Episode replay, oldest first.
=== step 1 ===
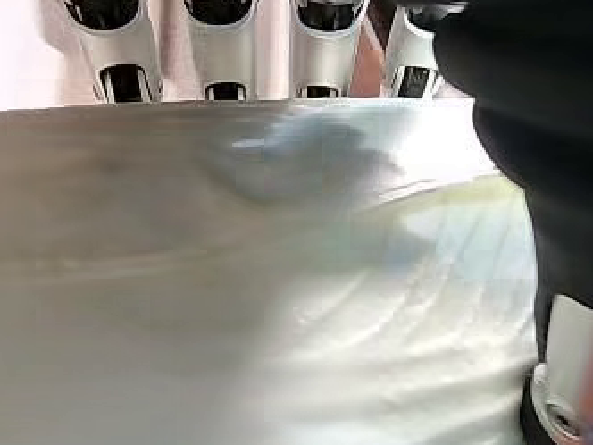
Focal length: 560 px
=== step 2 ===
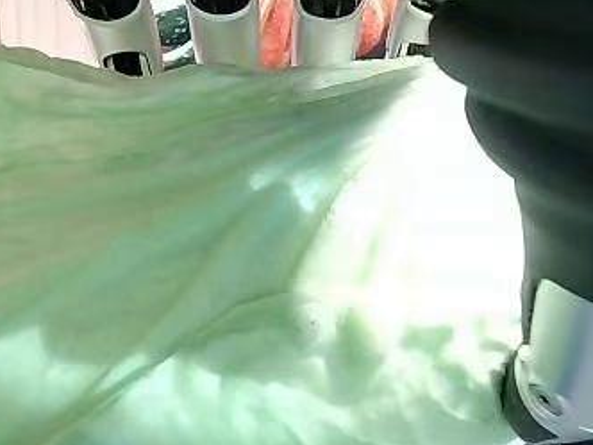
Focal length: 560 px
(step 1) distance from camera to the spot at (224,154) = 9 centimetres
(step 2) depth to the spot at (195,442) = 9 centimetres
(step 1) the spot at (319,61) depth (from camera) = 15 centimetres
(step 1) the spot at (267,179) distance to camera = 9 centimetres
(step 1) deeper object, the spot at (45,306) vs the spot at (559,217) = the spot at (45,306)
